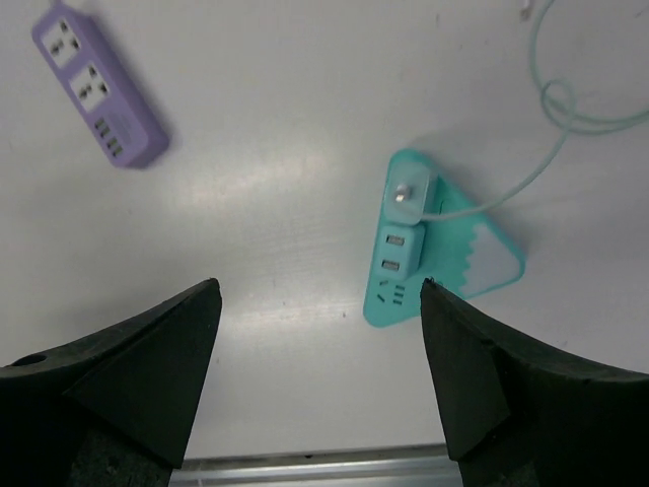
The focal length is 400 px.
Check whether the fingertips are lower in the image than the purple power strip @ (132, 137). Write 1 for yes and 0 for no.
1
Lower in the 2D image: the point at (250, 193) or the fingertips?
the fingertips
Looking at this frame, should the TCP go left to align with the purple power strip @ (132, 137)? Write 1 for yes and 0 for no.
1
